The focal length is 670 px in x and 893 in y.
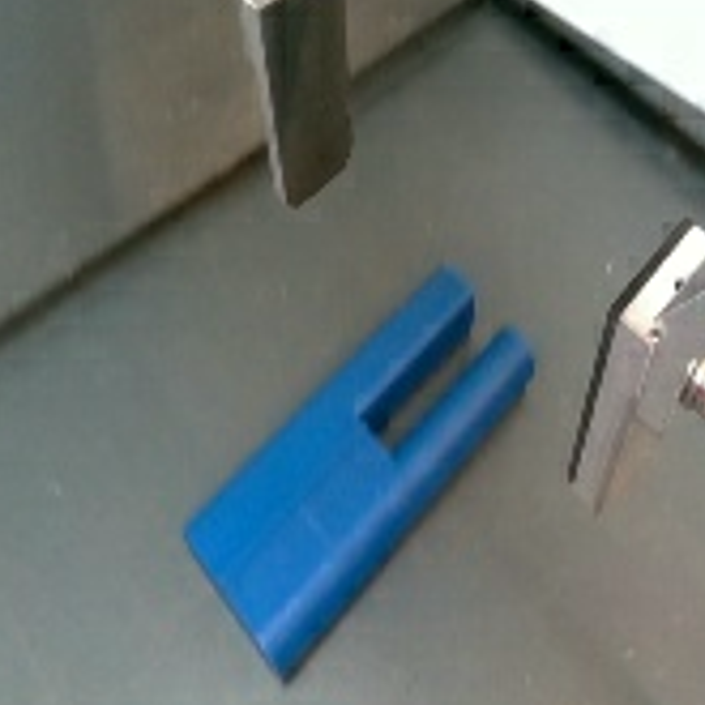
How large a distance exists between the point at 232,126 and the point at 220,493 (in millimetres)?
113

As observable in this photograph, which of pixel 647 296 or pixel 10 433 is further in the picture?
pixel 10 433

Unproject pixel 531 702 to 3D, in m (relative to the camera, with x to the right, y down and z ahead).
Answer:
(0.045, 0.066, 0.160)

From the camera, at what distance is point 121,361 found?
0.721 feet

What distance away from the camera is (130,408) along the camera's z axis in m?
0.21

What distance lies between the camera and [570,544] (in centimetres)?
18.0

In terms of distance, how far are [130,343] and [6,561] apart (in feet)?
0.20

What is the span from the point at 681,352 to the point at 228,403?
143 millimetres

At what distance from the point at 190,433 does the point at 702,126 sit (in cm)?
19.7

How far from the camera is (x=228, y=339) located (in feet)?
0.72

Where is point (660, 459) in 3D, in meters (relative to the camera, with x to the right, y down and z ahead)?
(0.092, 0.024, 0.190)

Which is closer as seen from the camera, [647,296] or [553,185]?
[647,296]

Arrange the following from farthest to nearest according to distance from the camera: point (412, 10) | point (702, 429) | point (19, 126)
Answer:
point (412, 10)
point (19, 126)
point (702, 429)

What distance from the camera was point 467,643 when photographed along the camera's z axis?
0.555ft

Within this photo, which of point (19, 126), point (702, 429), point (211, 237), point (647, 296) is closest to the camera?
point (647, 296)

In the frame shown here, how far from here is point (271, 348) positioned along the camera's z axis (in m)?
0.22

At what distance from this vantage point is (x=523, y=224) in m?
0.24

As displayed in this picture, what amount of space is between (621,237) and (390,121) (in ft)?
0.31

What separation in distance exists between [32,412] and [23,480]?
0.02 m

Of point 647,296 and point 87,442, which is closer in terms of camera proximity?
point 647,296

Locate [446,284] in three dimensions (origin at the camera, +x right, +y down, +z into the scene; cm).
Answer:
(2.9, -1.6, 20.7)

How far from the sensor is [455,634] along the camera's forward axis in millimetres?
170

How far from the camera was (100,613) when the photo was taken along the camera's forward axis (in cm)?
18.0
